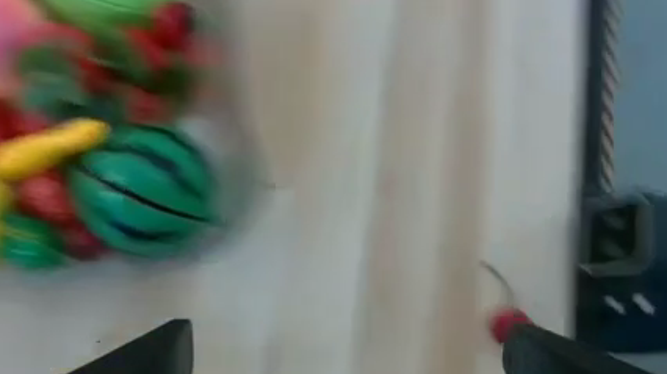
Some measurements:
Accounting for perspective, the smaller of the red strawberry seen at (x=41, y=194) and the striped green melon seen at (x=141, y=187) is the red strawberry.
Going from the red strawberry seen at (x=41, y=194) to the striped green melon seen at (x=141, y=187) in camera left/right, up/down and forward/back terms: 0.05 metres to the right, 0.00 metres up and 0.02 metres back.
